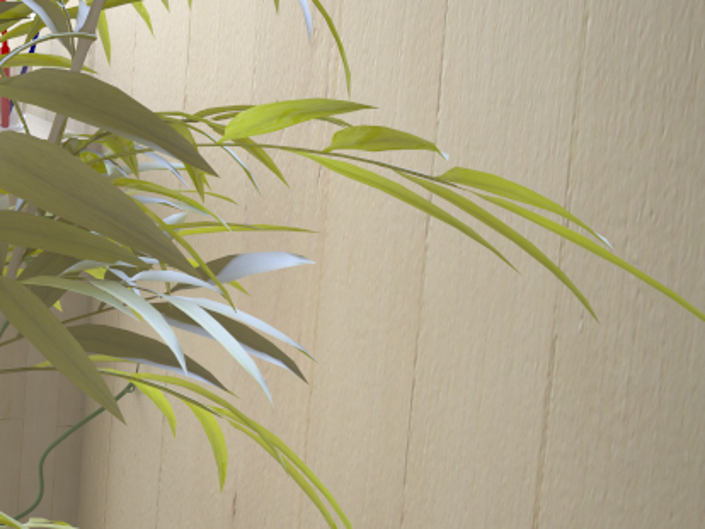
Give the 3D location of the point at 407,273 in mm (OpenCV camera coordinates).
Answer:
(44, 6, 1253)

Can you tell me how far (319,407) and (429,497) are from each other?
20 centimetres

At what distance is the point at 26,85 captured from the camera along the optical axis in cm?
53

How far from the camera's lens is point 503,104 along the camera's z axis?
1.13 m

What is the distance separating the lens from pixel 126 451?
1.87 metres

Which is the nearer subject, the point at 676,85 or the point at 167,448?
the point at 676,85

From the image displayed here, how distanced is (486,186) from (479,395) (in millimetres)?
585

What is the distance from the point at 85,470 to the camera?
6.61 feet

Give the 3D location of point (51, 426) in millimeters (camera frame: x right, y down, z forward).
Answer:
(-401, 217, 2002)

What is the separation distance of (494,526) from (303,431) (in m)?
0.32

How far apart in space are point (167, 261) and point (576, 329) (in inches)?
25.2

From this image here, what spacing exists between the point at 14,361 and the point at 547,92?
1.09 metres

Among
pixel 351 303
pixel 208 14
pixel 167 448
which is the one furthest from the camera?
pixel 167 448

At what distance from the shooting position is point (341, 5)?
4.43 ft

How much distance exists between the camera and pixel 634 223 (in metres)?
1.00

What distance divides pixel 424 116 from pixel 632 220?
272 mm

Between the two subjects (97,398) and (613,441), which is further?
(613,441)

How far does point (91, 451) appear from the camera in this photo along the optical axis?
200cm

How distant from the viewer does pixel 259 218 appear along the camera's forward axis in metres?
1.51

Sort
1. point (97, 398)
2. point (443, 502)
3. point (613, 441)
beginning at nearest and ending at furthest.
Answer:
point (97, 398) < point (613, 441) < point (443, 502)

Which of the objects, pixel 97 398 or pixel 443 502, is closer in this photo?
pixel 97 398

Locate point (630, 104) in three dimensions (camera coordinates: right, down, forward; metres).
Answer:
(0.18, -0.10, 1.00)

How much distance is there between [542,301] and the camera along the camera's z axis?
42.8 inches
